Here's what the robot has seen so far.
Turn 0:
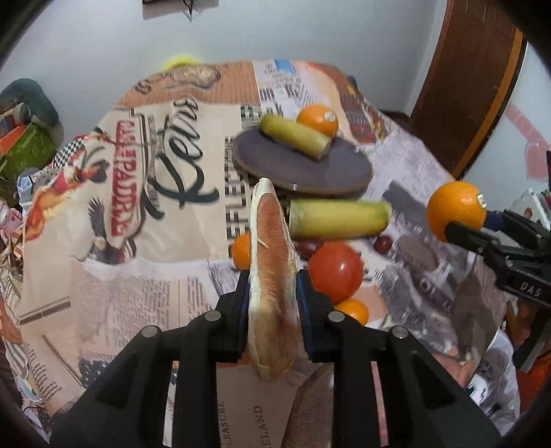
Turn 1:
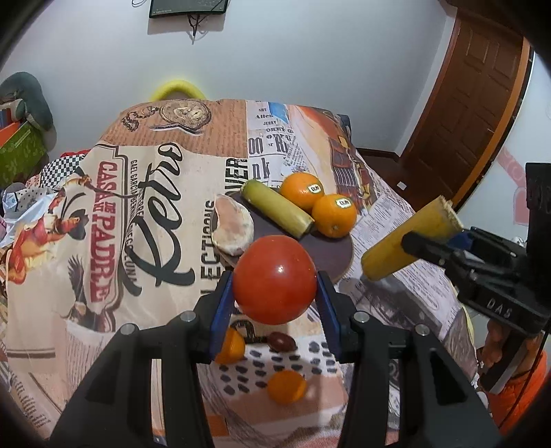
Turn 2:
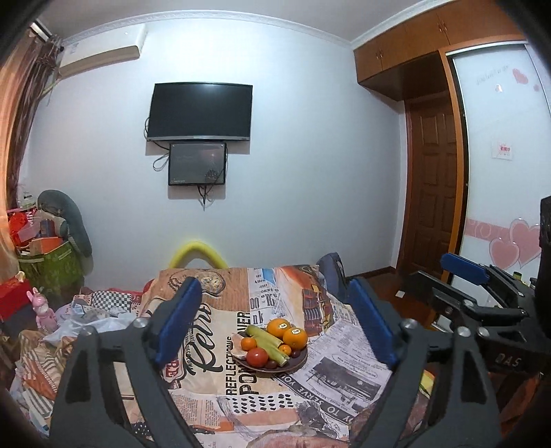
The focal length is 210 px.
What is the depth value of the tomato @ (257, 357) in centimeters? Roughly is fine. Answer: 39cm
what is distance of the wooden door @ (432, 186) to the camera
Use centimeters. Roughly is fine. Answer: 166cm
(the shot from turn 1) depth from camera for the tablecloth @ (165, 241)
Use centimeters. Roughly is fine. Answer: 24cm
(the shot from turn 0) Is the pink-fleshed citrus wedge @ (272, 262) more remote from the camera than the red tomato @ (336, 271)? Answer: No
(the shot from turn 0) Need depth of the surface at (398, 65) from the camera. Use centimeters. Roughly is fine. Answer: 124cm
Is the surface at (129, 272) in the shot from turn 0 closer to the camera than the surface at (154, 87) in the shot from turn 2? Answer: Yes
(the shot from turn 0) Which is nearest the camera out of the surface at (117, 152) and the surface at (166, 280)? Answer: The surface at (166, 280)
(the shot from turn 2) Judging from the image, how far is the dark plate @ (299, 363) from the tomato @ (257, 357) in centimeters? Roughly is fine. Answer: 10cm
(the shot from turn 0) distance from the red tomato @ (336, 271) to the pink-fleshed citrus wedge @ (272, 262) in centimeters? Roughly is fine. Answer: 7cm
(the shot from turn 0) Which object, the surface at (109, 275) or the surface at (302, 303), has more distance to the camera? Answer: The surface at (109, 275)
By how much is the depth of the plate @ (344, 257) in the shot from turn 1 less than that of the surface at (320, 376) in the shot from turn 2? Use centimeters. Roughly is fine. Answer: 12cm
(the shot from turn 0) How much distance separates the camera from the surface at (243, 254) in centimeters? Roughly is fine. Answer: 17cm
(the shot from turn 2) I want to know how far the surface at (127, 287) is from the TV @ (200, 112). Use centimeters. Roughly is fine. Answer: 140cm
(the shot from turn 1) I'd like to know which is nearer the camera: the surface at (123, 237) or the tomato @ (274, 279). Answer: The tomato @ (274, 279)
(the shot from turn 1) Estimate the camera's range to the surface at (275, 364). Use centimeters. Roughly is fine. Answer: 17cm
